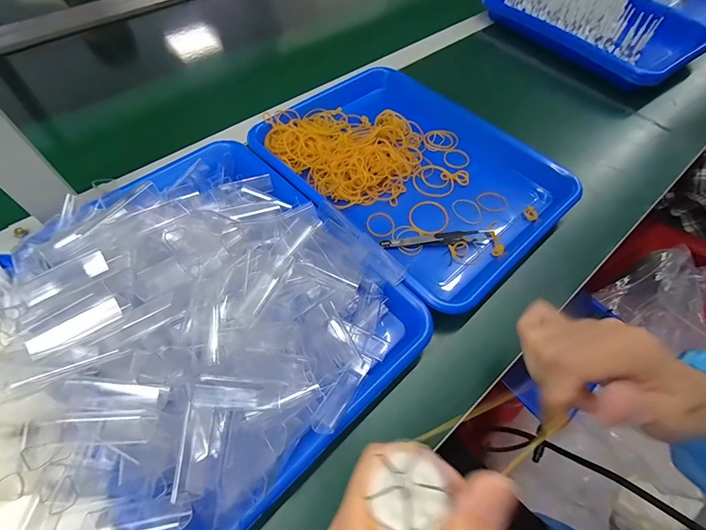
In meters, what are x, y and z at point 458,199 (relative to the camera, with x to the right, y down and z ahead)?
(0.122, -0.076, 0.408)

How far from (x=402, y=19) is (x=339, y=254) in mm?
1841

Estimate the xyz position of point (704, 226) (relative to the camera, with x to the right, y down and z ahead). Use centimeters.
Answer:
(74.6, -8.3, 75.0)

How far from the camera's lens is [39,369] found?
21.4cm

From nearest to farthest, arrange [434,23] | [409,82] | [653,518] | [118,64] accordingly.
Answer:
[409,82] < [653,518] < [118,64] < [434,23]

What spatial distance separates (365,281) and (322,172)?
6.34 inches

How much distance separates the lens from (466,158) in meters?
0.444

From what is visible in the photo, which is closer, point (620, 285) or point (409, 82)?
point (409, 82)

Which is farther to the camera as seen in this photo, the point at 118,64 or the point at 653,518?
the point at 118,64

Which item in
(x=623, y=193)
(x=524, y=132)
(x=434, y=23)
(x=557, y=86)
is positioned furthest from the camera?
(x=434, y=23)

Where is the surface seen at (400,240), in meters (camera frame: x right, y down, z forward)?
(0.050, -0.026, 0.372)

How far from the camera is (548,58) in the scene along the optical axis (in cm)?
56.8

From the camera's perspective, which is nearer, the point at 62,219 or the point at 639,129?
the point at 62,219

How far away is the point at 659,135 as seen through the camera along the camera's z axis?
0.490 meters

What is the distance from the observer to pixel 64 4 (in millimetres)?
1186

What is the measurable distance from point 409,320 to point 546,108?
0.475m

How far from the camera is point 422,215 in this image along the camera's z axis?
39.4 centimetres

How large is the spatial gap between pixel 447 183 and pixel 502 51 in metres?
0.344

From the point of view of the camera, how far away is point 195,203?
0.339 metres

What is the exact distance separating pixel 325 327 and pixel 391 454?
0.132 meters

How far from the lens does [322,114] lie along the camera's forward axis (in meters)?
0.471

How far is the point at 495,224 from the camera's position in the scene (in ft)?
1.279

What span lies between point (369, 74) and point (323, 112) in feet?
0.312
